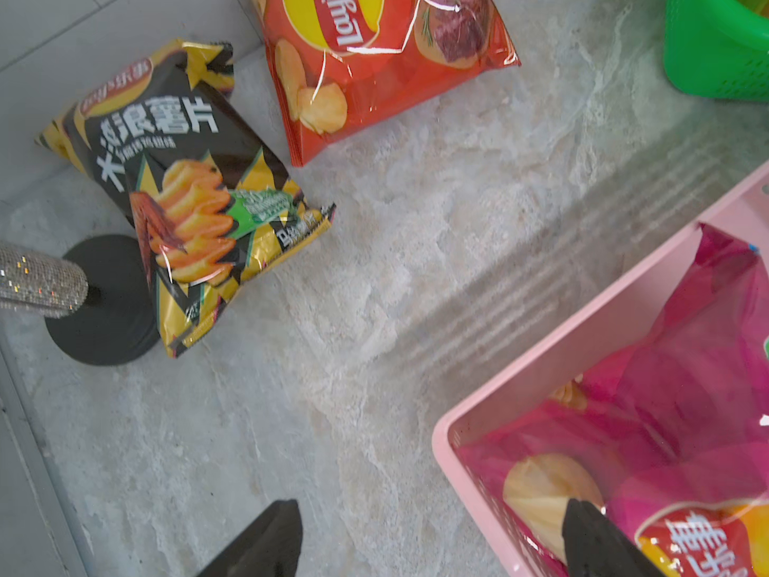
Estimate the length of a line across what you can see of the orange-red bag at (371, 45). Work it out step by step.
Physical size ≈ 19.0 cm
Edges: (271, 72), (497, 13)
Size in the image = sqrt((497 - 271)^2 + (72 - 13)^2) = 234 px
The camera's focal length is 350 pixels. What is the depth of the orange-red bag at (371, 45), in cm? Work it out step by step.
Distance = focal length * physical size / size in the image = 350 * 19.0 / 234 = 28.4 cm
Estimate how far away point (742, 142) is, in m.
0.313
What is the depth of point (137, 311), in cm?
30.4
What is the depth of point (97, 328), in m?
0.304
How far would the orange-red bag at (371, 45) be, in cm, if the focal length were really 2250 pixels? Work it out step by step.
Distance = focal length * physical size / size in the image = 2250 * 19.0 / 234 = 182.7 cm
